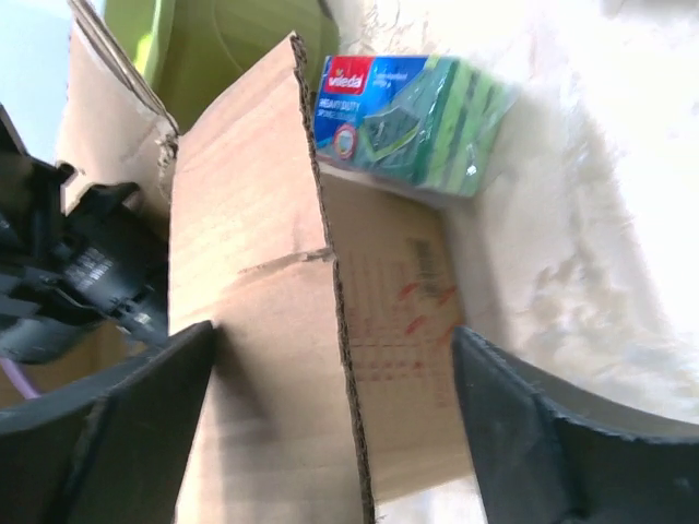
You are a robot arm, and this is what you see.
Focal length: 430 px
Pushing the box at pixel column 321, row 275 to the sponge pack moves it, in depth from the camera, farther
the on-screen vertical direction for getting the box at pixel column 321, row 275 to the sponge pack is up
